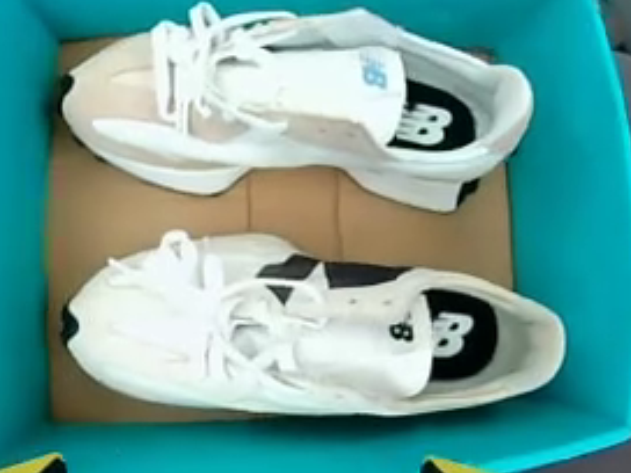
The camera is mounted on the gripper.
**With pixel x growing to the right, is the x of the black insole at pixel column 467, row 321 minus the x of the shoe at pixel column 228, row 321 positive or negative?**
positive

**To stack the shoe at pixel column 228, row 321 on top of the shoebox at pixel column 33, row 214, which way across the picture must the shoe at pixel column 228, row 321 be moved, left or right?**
left

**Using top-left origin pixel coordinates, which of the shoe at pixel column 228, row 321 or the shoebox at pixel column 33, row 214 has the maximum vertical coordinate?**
the shoe

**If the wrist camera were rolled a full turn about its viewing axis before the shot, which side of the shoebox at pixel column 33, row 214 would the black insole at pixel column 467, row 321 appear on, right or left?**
right

